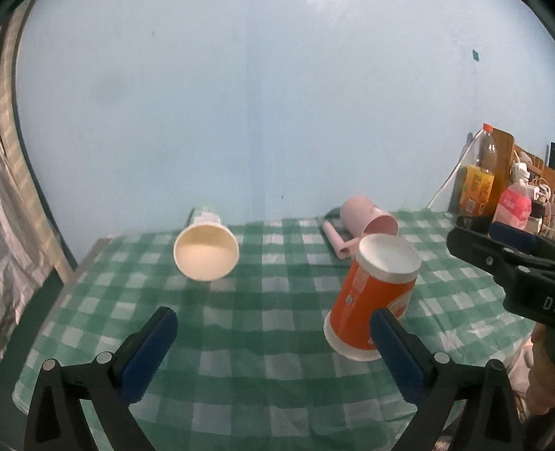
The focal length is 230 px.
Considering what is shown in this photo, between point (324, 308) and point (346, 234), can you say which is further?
point (346, 234)

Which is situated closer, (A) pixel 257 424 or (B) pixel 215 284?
(A) pixel 257 424

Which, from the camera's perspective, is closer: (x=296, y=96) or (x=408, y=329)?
(x=408, y=329)

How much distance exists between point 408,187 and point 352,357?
0.414m

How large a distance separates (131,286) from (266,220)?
275mm

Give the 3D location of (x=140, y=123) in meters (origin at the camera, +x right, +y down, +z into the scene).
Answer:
(-0.236, -0.182, 0.324)

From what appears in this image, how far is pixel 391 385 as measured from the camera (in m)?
0.164

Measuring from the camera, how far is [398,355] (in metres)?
0.070

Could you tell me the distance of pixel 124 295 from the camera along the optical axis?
0.265 m

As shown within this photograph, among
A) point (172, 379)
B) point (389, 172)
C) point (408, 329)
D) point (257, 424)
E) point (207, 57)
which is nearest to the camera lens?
point (257, 424)

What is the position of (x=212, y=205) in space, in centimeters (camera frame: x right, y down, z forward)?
(-12.1, -3.8, 42.1)

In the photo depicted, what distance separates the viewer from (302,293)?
0.284m

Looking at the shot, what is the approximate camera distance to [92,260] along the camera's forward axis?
0.327m

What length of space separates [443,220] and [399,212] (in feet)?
0.400

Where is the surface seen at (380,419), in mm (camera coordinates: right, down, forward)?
(93, 167, 134)

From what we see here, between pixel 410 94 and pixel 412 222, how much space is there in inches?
10.98

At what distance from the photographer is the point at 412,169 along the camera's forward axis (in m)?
0.445

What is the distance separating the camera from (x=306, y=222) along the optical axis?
45.1 centimetres

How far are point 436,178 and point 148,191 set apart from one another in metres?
0.638

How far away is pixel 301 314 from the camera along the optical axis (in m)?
0.253

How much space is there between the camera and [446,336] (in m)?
0.202

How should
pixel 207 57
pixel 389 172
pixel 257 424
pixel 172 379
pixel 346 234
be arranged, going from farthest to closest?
pixel 389 172 > pixel 346 234 > pixel 207 57 > pixel 172 379 > pixel 257 424

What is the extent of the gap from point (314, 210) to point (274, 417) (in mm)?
376
